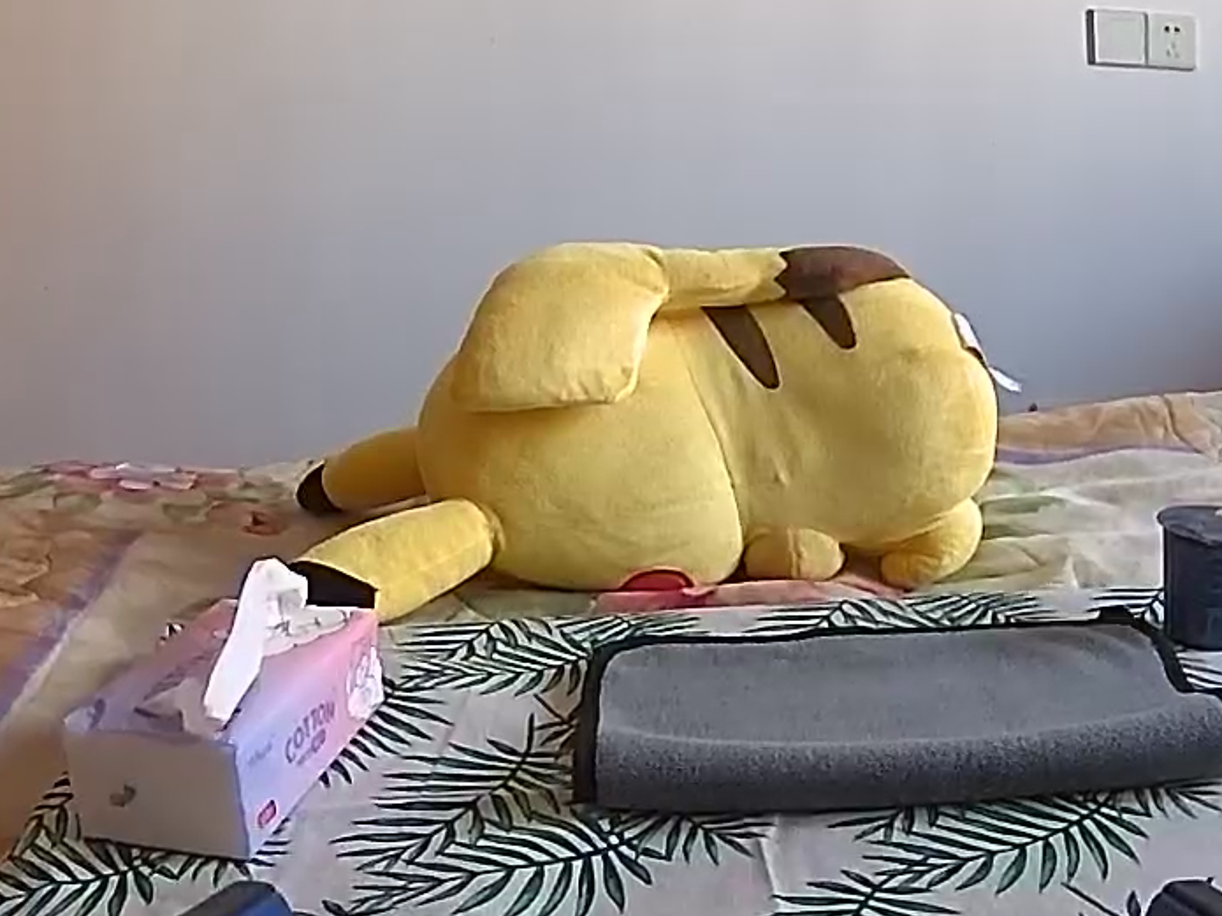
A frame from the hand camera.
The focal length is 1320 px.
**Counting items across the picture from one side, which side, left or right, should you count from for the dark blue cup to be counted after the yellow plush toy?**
left

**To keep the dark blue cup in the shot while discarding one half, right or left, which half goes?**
left

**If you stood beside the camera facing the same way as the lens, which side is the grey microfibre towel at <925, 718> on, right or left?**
right

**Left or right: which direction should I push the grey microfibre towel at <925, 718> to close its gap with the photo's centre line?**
left

